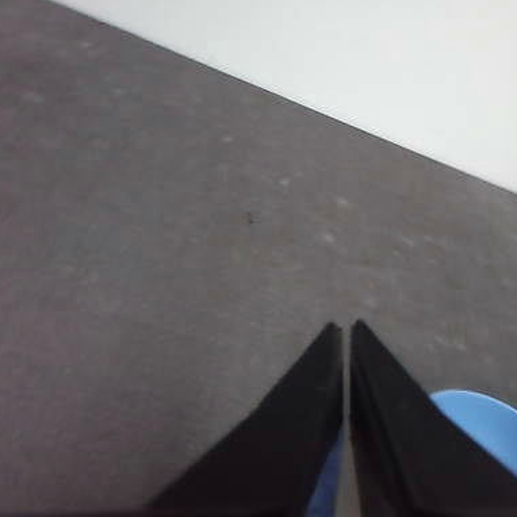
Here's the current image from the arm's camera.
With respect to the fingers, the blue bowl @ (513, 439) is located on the right.
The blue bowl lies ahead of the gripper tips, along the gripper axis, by 214mm.
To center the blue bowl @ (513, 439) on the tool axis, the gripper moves 107mm right and 219mm down.
